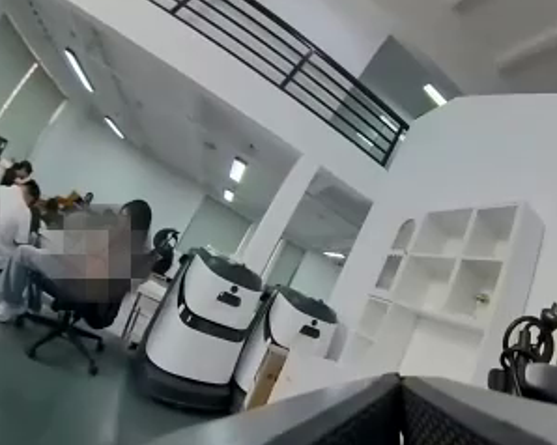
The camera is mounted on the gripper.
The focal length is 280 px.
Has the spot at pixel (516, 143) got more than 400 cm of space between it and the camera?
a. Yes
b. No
b

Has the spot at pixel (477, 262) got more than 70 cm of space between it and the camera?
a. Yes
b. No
a

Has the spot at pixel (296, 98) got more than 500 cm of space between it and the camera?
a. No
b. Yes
a

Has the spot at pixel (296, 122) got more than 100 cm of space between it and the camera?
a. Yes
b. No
a

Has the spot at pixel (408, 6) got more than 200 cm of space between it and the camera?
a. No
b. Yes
b

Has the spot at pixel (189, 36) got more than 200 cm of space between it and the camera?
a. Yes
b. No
a

